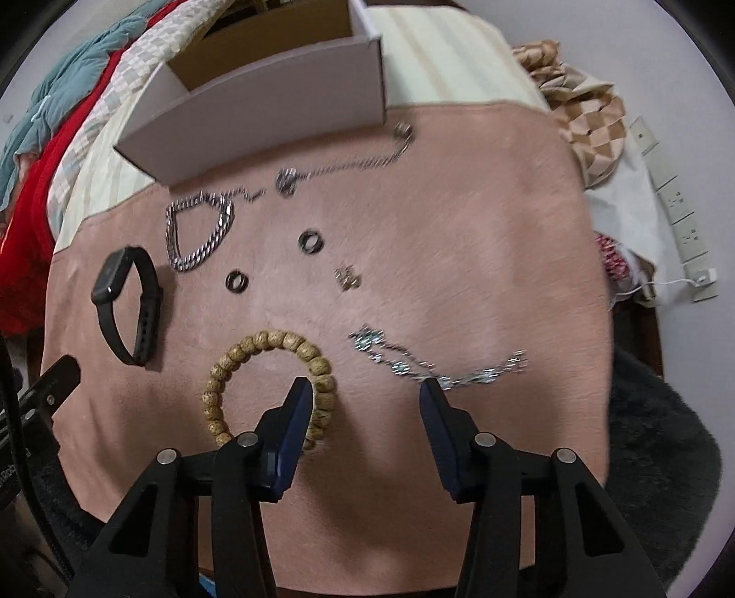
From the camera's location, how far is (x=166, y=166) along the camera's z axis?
15.5 cm

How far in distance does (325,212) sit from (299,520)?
181mm

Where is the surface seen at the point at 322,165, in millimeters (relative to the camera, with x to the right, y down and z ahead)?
(-27, -93, 162)

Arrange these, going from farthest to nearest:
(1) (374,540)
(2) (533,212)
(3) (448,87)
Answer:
(3) (448,87) → (2) (533,212) → (1) (374,540)

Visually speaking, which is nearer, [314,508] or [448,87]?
[314,508]

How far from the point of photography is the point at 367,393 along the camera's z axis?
5.39 inches

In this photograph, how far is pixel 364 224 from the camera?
0.498ft

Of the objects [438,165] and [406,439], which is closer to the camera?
[406,439]

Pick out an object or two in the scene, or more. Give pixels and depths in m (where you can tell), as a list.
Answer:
- small earring (347,277): 0.147 m
- wooden bead bracelet (271,377)
- dark furry seat (653,442)
- black smartwatch (127,304): 0.164 m
- open white cardboard box (257,115): 0.140 m
- silver gem bracelet (400,368)

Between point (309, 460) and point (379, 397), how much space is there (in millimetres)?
52

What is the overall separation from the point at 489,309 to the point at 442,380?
0.044 metres

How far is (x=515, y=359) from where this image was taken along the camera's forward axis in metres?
0.131

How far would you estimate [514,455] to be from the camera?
0.063m

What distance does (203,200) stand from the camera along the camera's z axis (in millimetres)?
169

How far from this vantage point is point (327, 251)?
0.151 m

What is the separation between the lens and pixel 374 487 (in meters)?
0.128

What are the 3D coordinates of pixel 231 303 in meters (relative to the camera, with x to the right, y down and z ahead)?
(-0.079, -0.005, 0.153)

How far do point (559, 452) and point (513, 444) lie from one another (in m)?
0.072
